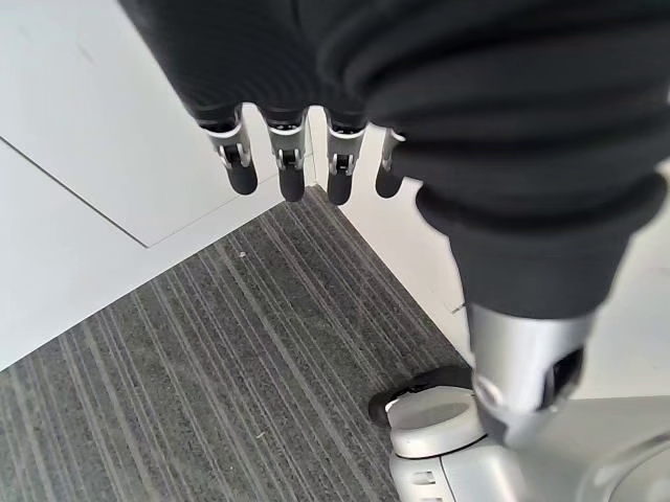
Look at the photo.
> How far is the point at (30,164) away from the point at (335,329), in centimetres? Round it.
51cm or so.
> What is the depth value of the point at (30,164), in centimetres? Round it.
40cm from the camera.
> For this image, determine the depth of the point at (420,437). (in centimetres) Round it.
Somewhere near 25cm.
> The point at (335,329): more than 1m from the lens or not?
no
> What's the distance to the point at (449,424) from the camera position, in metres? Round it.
The depth is 0.25m.
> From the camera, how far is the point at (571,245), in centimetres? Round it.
About 5cm.
